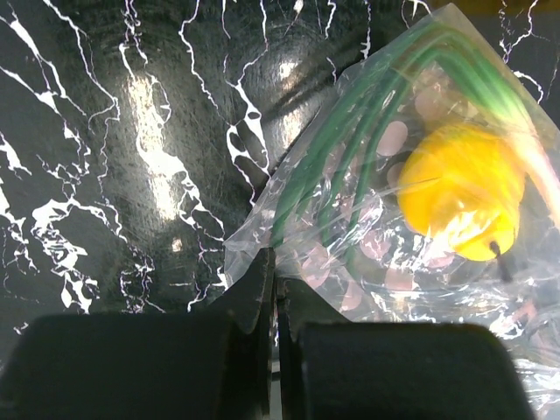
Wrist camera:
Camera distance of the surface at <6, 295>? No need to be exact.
24 cm
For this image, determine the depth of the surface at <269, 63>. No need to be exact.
20 cm
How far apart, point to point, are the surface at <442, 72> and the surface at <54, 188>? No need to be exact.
25 cm
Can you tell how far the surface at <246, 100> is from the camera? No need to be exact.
21 cm
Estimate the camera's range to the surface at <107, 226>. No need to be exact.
23 cm
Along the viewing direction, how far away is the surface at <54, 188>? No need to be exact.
21 cm
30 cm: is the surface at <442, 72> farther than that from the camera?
No
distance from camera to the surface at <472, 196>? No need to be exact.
20 cm
